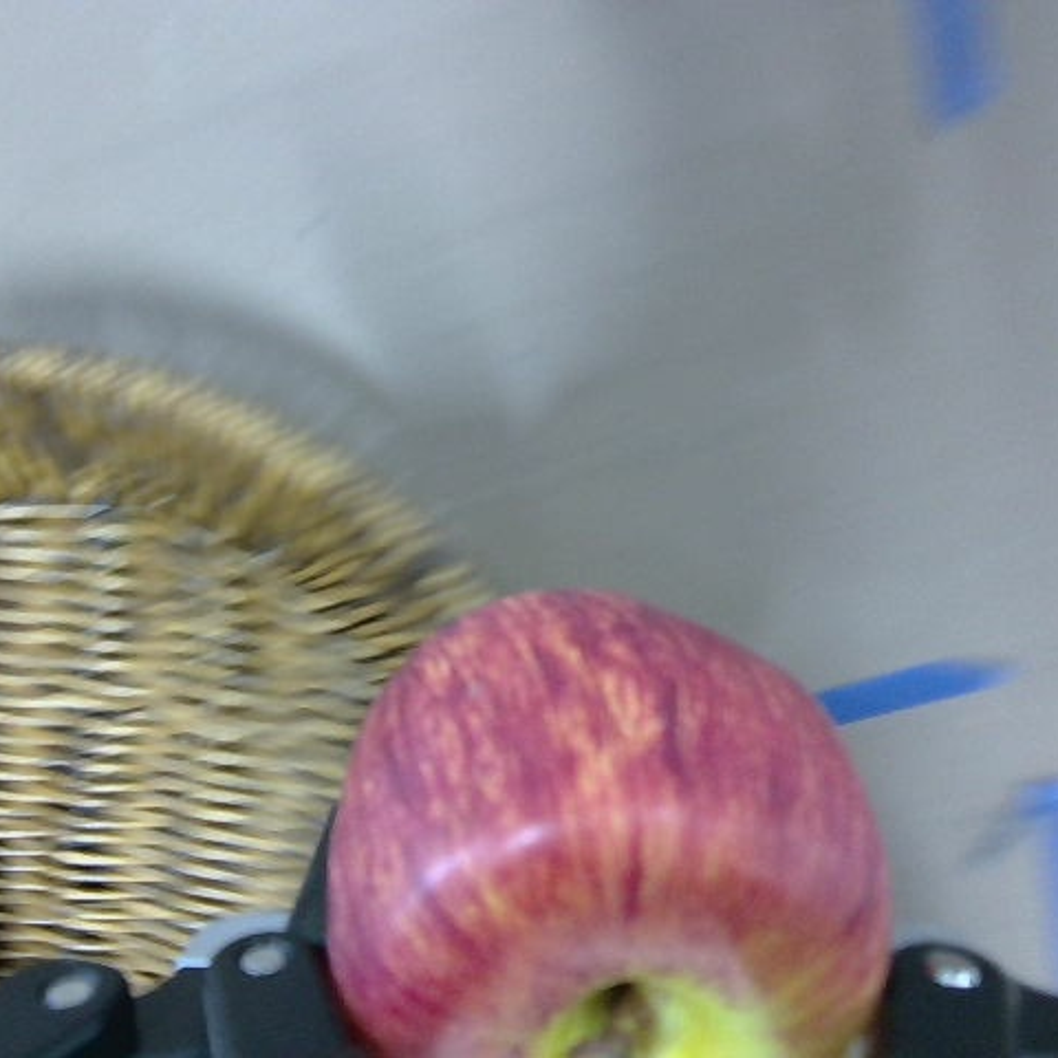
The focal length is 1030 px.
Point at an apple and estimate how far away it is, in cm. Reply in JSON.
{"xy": [607, 827], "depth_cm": 9.7}
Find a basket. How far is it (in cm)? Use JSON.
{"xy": [16, 638], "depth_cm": 24.8}
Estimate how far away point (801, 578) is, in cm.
23.9
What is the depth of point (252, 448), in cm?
21.2
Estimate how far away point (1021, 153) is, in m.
0.211
